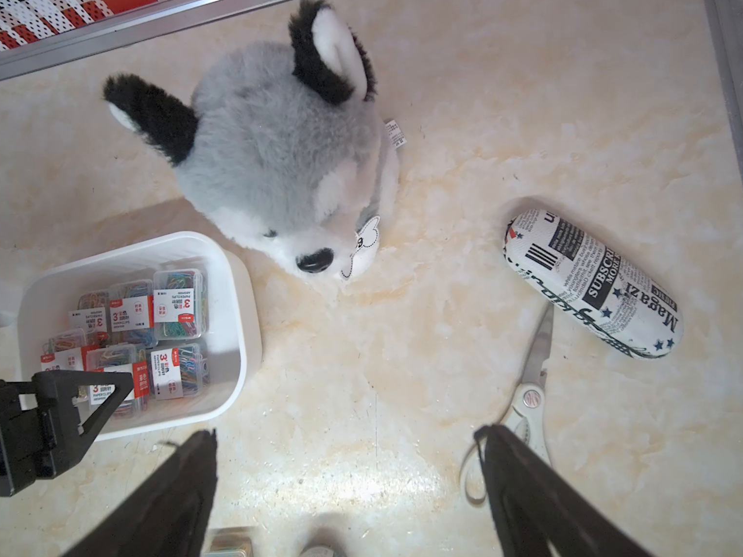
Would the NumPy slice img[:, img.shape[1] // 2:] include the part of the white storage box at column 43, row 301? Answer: no
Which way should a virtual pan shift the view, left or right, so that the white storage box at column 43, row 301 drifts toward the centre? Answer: left
